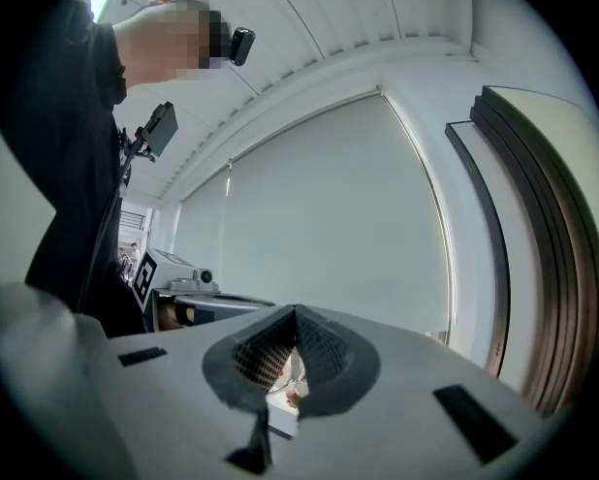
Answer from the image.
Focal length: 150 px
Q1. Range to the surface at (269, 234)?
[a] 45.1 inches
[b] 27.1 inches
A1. a

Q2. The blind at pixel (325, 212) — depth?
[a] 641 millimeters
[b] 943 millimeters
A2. b

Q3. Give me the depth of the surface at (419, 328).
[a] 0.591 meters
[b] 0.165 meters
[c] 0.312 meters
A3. a

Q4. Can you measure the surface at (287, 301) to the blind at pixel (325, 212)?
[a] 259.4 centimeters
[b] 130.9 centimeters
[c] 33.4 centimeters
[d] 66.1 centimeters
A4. d

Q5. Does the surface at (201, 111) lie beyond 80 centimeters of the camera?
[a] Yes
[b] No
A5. a

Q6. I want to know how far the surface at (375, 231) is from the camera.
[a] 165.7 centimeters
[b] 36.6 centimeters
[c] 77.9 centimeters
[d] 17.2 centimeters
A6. c

